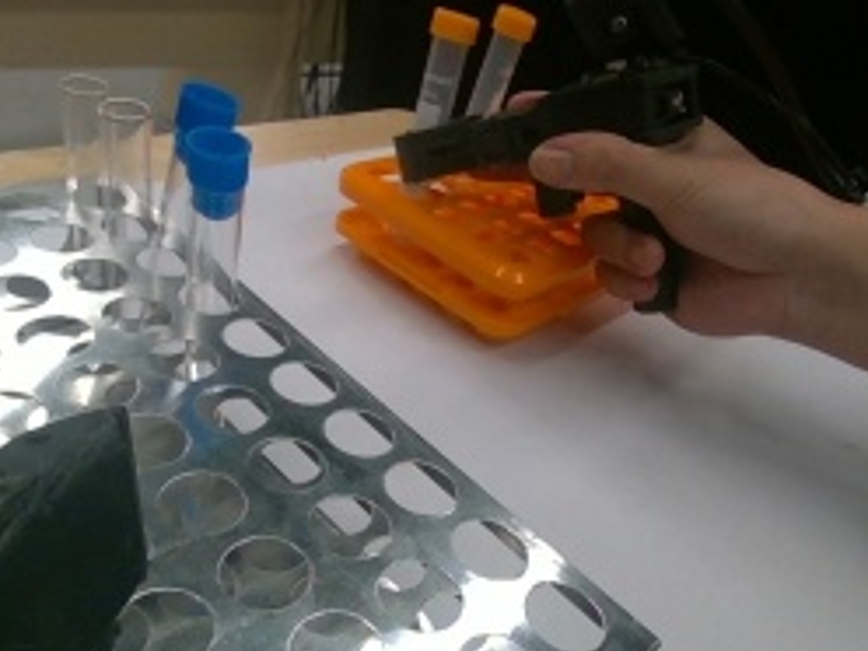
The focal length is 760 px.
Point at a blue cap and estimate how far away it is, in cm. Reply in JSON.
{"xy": [218, 148], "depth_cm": 19.8}
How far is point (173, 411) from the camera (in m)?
0.188
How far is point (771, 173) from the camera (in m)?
0.313
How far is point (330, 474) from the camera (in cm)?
18.5
